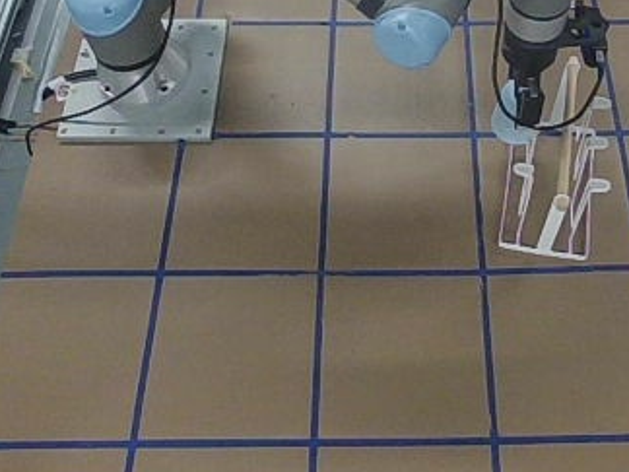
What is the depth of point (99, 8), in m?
1.016
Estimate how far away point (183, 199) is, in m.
1.124
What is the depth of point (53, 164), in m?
1.153
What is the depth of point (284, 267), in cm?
106.6
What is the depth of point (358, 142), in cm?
117.3
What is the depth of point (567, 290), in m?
1.043
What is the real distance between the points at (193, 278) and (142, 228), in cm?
12.1
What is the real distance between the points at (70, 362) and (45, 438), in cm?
10.1
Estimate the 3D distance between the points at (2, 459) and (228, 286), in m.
0.357
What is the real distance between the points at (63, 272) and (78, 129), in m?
0.249
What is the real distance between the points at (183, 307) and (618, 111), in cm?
75.8
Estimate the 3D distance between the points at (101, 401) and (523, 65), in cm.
72.2
